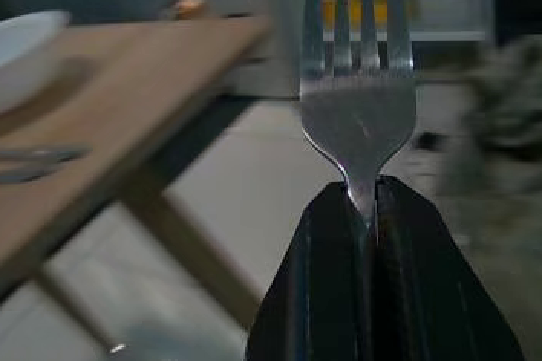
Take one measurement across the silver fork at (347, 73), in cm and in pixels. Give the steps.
Real size ~ 2.3 cm
Edges: (300, 77), (413, 69)
Apparent size = sqrt((413 - 300)**2 + (77 - 69)**2) = 113 px
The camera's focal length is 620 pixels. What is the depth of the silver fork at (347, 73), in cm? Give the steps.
Depth = focal length * real size / apparent size = 620 * 2.3 / 113 = 12.6 cm
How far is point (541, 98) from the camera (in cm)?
72.8
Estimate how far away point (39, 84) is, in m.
0.565
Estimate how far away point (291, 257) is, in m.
0.080
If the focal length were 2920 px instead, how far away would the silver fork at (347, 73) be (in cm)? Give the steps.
Depth = focal length * real size / apparent size = 2920 * 2.3 / 113 = 59.4 cm
